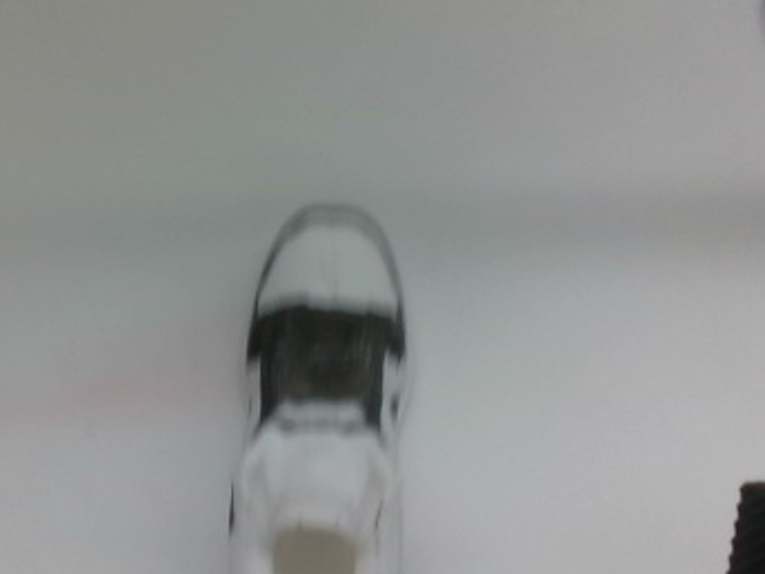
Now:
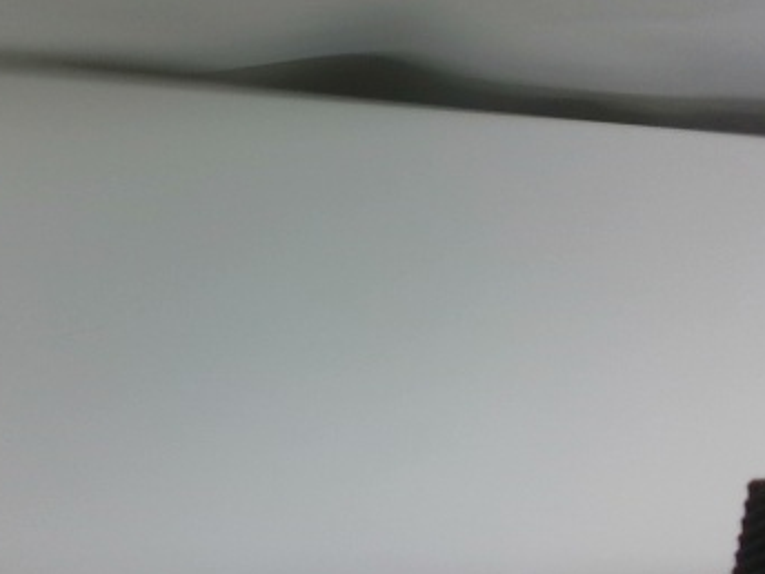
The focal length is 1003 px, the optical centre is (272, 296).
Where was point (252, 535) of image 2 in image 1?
[247, 162]
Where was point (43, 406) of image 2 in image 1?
[56, 66]
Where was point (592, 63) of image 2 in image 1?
out of view
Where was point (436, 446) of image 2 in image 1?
[427, 82]
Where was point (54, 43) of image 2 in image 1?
out of view
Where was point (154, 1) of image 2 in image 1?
out of view
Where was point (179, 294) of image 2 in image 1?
out of view
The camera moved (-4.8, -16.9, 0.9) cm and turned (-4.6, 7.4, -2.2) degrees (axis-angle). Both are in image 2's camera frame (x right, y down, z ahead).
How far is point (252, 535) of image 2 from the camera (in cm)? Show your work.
In image 1: (247, 162)
Lens distortion: small
Without the rotation = (247, 162) rotated by (4.6, -7.4, 2.2) degrees = (122, 73)
Parallax in y = 73 - 535 = -462 px
Pixels from centre = 73 - 296 = -223 px
Depth = (focal length · move down - pixels from centre · move ahead) / parallax = (1003 · (-16.9) - (-223) · 0.9) / (-462) = (-16950.7 - (-200.7)) / (-462) = -16750 / (-462) = 36.3 cm
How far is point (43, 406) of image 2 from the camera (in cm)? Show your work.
In image 1: (56, 66)
Lens distortion: small
Without the rotation = (56, 66) rotated by (4.6, -7.4, 2.2) degrees = (-80, -42)
Parallax in y = -42 - 406 = -448 px
Pixels from centre = -42 - 296 = -338 px
Depth = (focal length · move down - pixels from centre · move ahead) / parallax = (1003 · (-16.9) - (-338) · 0.9) / (-448) = (-16950.7 - (-304.2)) / (-448) = -16646.5 / (-448) = 37.2 cm
